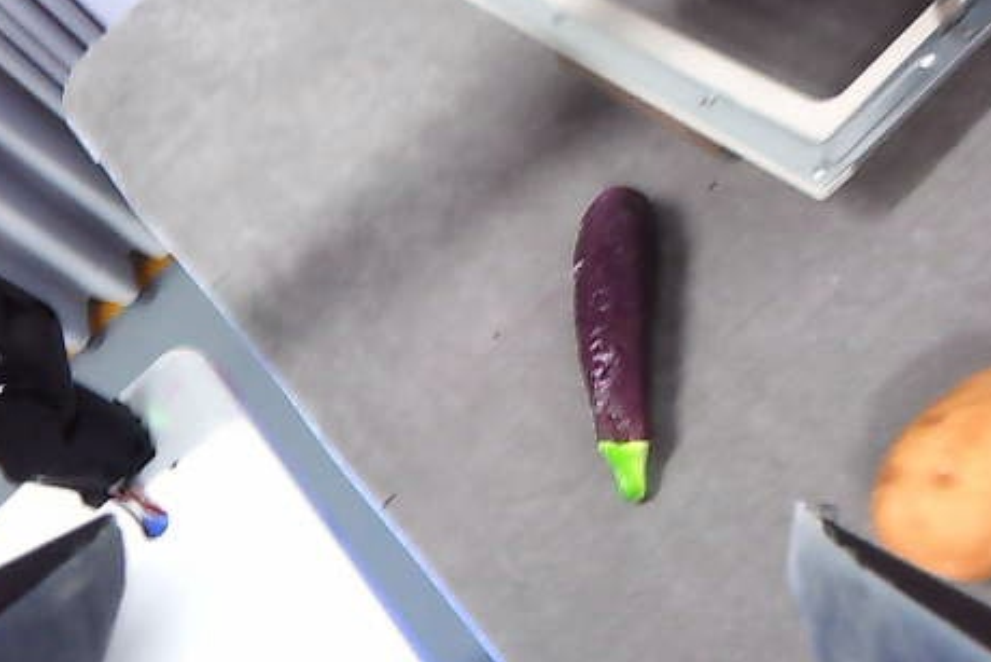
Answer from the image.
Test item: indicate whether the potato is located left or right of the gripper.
That's right.

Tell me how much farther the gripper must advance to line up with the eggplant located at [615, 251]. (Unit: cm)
36.0 cm from the fingertips.

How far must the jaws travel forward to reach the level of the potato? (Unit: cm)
Something like 20.2 cm.

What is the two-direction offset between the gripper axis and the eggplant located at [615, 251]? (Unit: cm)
Move 7.4 cm to the right and 5.9 cm down.

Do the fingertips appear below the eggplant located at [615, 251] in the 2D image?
Yes.

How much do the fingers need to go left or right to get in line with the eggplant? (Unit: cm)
My estimate is 7.4 cm to the right.

